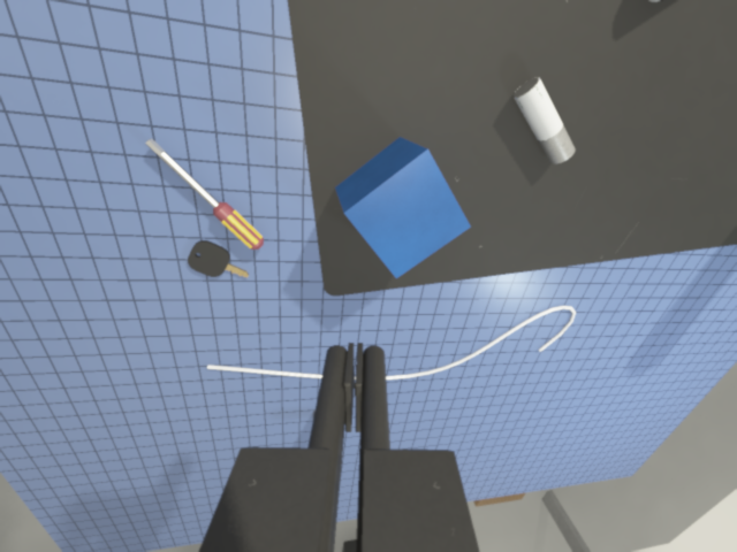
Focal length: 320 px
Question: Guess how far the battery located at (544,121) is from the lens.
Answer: 22.8 centimeters.

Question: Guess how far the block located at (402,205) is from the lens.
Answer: 19.5 centimeters.

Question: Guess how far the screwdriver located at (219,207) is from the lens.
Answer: 22.3 centimeters.

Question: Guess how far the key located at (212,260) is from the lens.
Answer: 25.0 centimeters.

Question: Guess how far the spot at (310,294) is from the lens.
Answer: 28.6 centimeters.

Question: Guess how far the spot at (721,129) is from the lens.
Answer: 27.8 centimeters.

